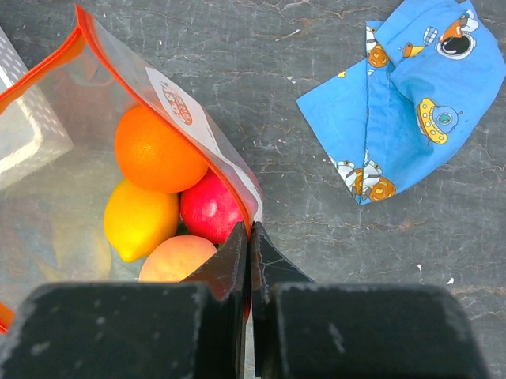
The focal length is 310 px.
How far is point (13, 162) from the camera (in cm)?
28.0
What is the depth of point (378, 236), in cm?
39.0
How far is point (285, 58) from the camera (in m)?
0.380
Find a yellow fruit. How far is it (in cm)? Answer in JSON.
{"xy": [141, 217], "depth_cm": 26.2}
